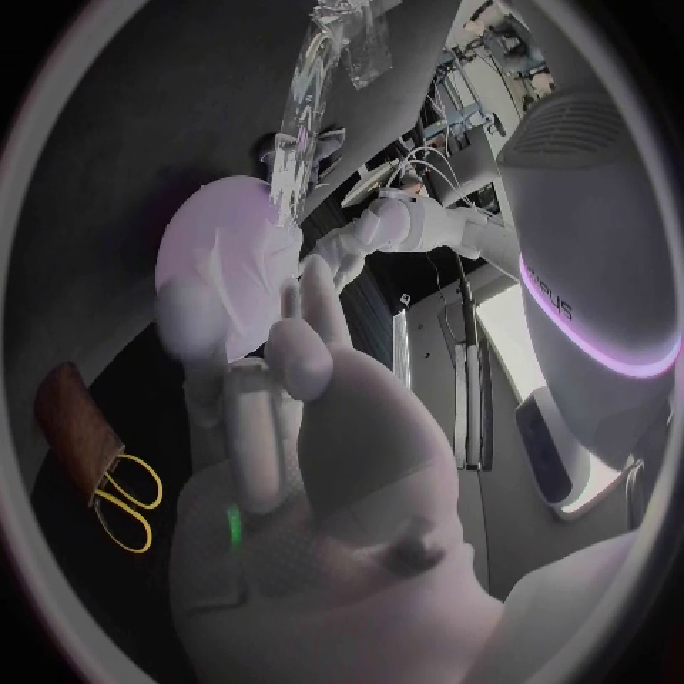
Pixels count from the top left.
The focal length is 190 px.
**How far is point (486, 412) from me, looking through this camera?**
~46.0 cm

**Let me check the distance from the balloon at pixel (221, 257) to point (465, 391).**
~67.7 cm

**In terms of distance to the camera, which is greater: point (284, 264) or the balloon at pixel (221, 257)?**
Point (284, 264)

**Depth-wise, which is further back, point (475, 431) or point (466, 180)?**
Point (466, 180)

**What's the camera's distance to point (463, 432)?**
~48.7 cm

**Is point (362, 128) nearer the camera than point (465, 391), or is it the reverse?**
Point (362, 128)

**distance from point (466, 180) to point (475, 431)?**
~127.7 cm

